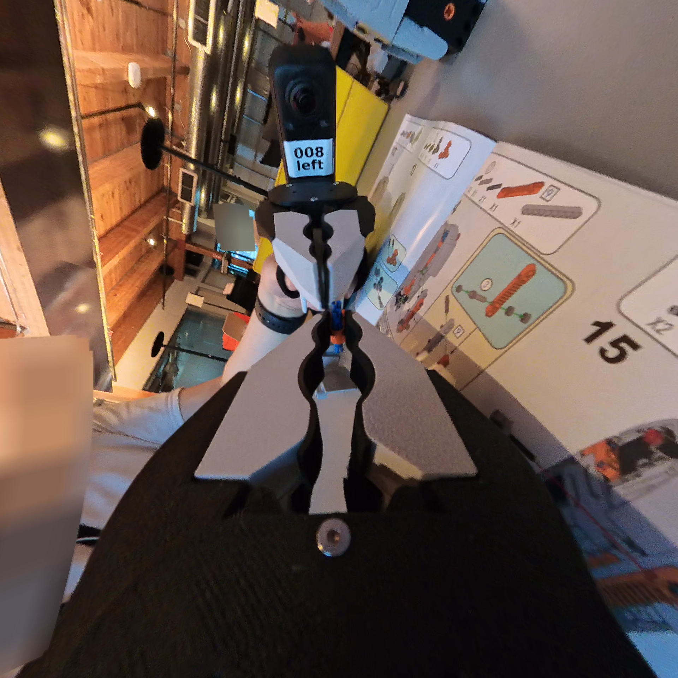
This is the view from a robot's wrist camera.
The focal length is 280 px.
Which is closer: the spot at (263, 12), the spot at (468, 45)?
The spot at (468, 45) is closest.
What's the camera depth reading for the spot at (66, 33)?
Its depth is about 192.3 centimeters.
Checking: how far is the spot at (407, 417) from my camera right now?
Its depth is about 7.8 centimeters.
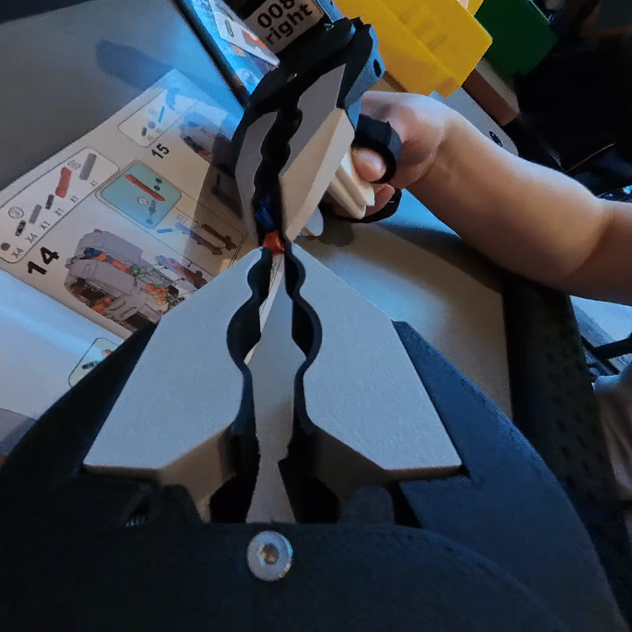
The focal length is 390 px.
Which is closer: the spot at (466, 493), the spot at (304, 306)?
The spot at (466, 493) is closest.
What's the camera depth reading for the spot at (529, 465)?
Its depth is about 7.0 centimeters.
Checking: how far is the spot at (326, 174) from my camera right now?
Its depth is about 15.9 centimeters.
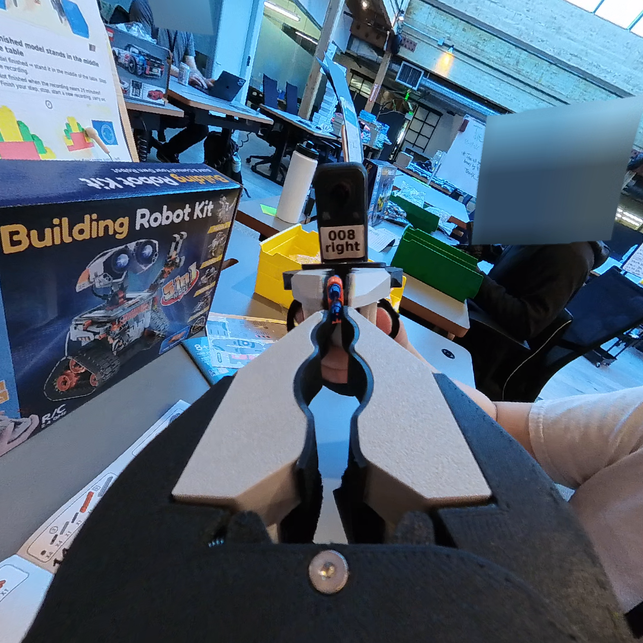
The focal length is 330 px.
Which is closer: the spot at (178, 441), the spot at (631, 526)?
The spot at (178, 441) is closest.
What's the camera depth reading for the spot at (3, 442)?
Its depth is about 28.4 centimeters.
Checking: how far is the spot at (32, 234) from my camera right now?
Its depth is about 22.2 centimeters.
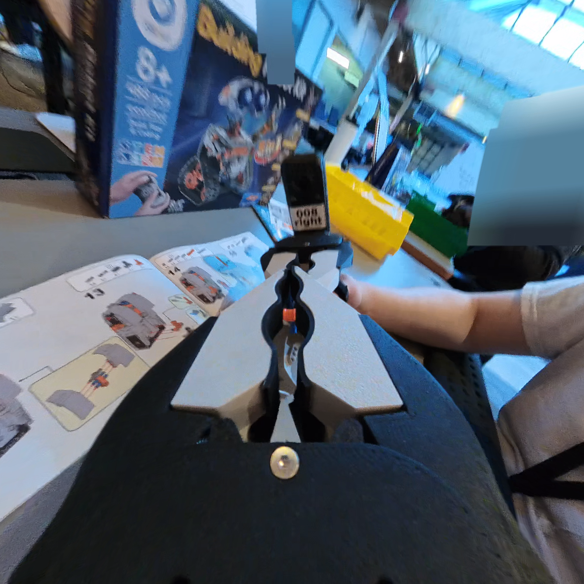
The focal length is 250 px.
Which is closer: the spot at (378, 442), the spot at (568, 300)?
The spot at (378, 442) is closest.
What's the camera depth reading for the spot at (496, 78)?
Its depth is about 470.2 centimeters.
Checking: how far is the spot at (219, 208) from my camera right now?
Its depth is about 41.5 centimeters.
